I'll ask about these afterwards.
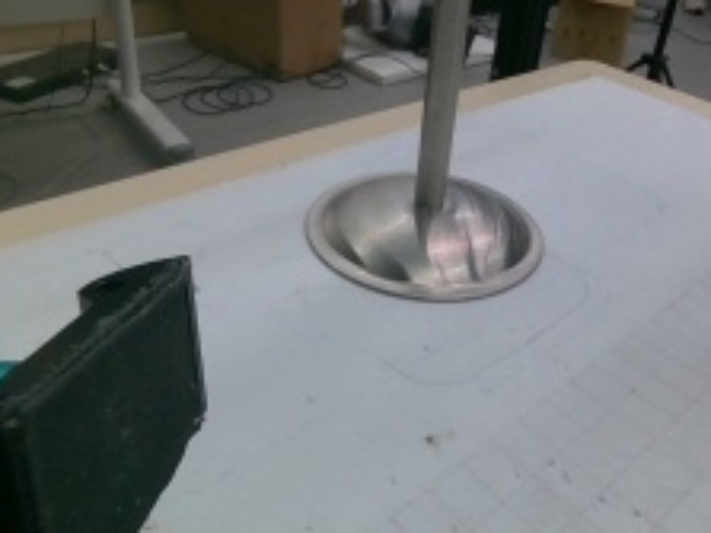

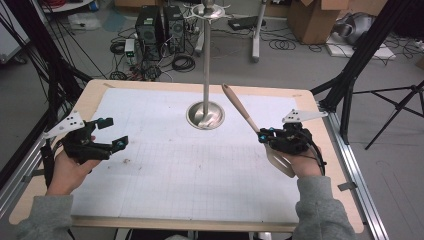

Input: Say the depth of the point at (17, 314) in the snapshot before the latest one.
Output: 0.361m, roughly.
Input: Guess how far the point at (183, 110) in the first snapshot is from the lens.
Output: About 2.084m from the camera.
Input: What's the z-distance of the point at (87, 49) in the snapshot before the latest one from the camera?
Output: Depth: 2.285m.
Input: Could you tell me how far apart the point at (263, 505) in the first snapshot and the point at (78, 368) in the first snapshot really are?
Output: They're about 0.220m apart.
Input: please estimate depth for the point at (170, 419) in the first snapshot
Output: It's 0.086m away.
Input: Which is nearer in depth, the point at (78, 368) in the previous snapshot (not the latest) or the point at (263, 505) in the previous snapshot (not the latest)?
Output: The closer one is the point at (78, 368) in the previous snapshot (not the latest).
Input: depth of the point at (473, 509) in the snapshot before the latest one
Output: The point at (473, 509) in the snapshot before the latest one sits about 0.272m away.
